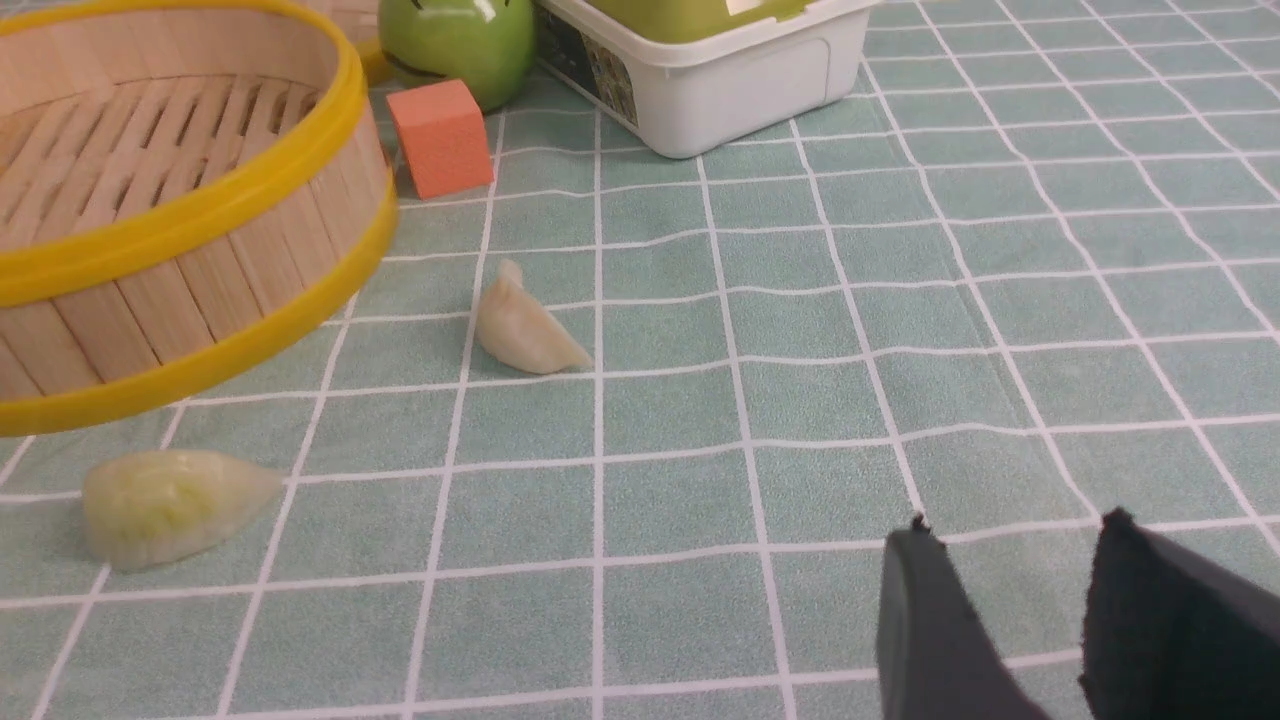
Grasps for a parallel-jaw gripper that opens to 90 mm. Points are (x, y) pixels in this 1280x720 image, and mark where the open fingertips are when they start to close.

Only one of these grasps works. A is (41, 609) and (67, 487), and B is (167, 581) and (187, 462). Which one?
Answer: B

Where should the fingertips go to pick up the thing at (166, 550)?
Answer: [[174, 442], [186, 597]]

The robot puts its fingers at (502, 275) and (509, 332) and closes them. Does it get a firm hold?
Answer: No

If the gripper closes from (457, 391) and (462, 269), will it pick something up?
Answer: No

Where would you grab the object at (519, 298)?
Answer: [[460, 363], [563, 317]]

